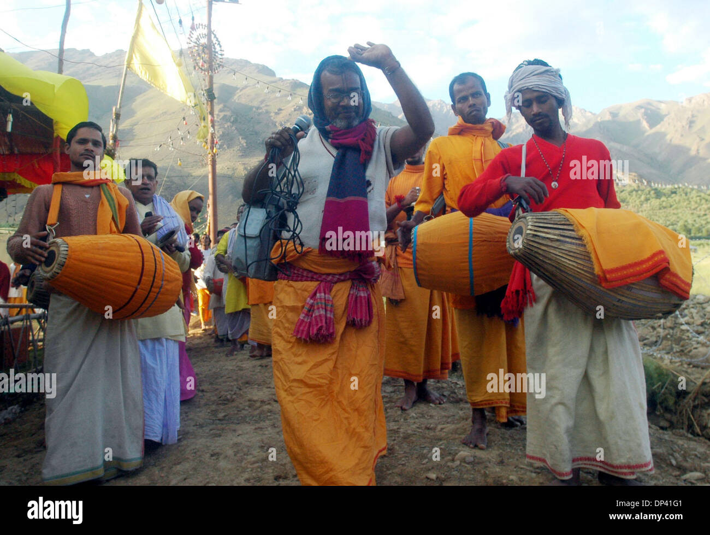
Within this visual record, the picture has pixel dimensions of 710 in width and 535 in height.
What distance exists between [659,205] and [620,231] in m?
24.0

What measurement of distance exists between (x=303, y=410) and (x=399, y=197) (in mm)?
2434

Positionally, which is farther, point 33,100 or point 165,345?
point 33,100

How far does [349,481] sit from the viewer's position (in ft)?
7.49

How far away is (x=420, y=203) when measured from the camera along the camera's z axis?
371cm

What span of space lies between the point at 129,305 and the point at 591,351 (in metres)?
2.55

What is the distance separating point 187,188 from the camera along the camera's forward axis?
47594 millimetres

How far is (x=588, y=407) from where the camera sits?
2.42 metres

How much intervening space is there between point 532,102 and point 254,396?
3.71 metres

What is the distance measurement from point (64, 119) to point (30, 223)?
2396 millimetres

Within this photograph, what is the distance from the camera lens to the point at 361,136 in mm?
2521

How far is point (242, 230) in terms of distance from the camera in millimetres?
2482

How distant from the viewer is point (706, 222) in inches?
701

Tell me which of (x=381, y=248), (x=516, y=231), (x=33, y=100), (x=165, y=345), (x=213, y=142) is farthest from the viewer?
(x=213, y=142)

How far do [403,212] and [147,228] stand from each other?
6.81ft

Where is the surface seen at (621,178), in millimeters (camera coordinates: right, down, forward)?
(1498, -497, 2775)

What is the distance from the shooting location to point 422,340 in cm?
430

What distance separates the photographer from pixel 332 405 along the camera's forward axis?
243 cm

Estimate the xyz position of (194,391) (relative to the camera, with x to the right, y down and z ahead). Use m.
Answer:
(-1.61, 1.24, 4.95)

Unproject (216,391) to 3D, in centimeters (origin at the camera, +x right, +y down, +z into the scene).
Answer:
(-148, 132, 528)

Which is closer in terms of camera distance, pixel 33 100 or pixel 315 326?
pixel 315 326

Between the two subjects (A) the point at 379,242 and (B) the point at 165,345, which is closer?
(A) the point at 379,242

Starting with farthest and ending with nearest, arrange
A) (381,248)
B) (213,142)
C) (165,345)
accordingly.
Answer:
(213,142) → (165,345) → (381,248)
